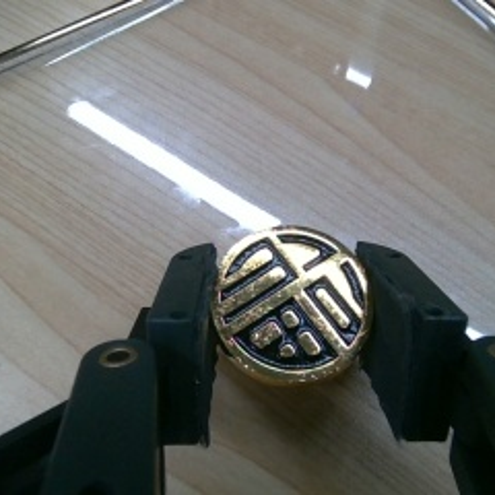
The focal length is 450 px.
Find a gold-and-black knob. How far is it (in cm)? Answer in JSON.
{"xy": [291, 304], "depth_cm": 8.5}
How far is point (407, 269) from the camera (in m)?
0.084
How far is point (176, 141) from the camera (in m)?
0.139
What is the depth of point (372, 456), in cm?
10.7
